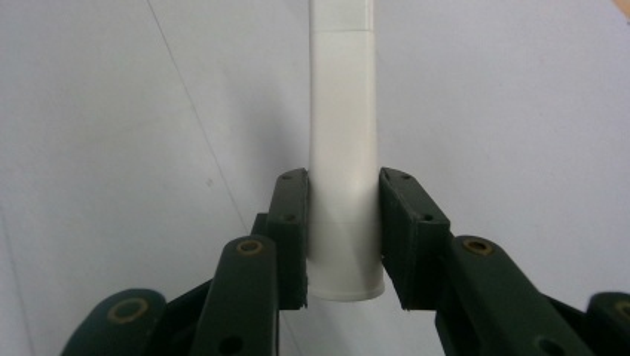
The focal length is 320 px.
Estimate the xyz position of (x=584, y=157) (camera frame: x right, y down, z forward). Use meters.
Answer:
(0.159, -0.012, 0.188)

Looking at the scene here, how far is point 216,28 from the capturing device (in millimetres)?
184

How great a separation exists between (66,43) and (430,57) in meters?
0.20

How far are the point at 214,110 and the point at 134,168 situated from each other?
4.8 cm

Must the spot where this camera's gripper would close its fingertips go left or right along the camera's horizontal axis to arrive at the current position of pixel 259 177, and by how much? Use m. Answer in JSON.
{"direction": "left", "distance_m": 0.036}

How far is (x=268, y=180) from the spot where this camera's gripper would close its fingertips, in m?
0.06

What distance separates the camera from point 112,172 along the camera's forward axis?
5.98 inches

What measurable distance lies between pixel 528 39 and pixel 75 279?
288mm

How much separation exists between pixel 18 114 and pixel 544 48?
0.30 meters

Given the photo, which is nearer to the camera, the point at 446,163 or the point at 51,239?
the point at 51,239

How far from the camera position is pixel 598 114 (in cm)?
19.9

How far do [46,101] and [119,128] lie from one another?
39 mm

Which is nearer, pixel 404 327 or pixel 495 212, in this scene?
pixel 404 327

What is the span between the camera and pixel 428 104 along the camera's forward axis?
0.609 feet

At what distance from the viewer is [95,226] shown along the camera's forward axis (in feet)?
0.47

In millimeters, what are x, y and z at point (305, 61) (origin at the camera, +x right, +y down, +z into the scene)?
(-5, -67, 184)

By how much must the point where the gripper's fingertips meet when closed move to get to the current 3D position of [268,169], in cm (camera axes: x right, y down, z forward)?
(-3.2, -1.2, 4.9)

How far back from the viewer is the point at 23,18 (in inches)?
6.76

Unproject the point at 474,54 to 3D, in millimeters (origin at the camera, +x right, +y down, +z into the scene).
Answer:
(101, -78, 202)

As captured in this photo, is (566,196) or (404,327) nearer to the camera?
(404,327)

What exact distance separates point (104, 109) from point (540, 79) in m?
0.25

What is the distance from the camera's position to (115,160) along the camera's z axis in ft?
0.50

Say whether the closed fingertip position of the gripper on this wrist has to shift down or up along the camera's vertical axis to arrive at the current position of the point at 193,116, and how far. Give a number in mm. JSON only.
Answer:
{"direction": "up", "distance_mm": 40}

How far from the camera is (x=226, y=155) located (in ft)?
0.53

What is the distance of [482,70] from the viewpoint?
198 mm
